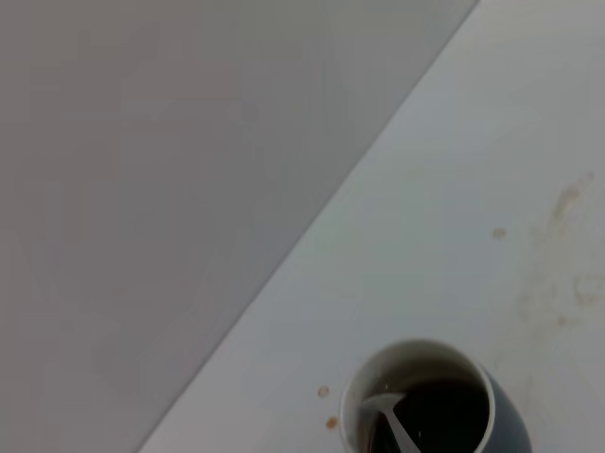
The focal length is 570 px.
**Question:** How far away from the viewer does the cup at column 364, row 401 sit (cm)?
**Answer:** 35.2 cm

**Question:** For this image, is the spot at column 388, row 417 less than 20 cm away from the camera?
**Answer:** no

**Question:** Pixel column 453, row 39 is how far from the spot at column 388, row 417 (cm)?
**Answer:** 46.1 cm

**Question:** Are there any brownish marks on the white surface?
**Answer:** Yes, there are brownish marks on the white surface.

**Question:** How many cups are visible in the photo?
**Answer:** There is one cup visible.

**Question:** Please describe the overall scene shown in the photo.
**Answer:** A pale, round cup with a dark interior stands on a white surface near the bottom of the view, with a light-coloured object visible at its opening. The surface bears several brownish spots and smears. A plain grey area fills the upper left, separated from the white surface by a diagonal edge.

